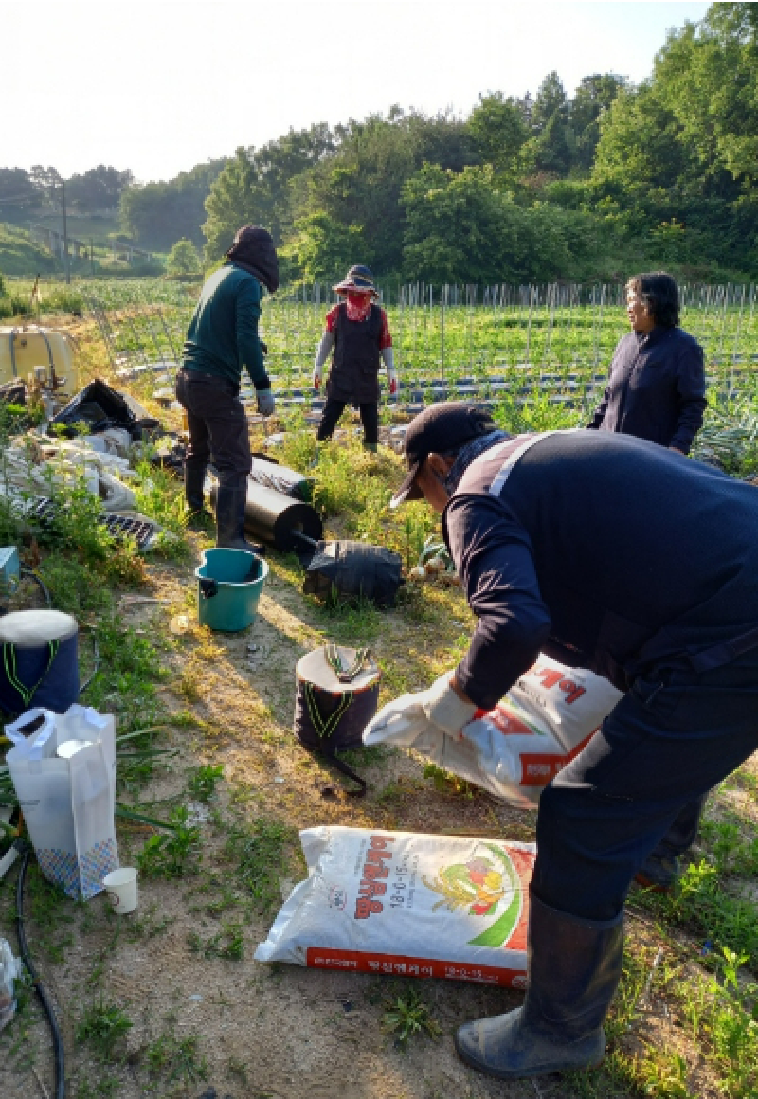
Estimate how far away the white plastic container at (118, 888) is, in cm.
222.9
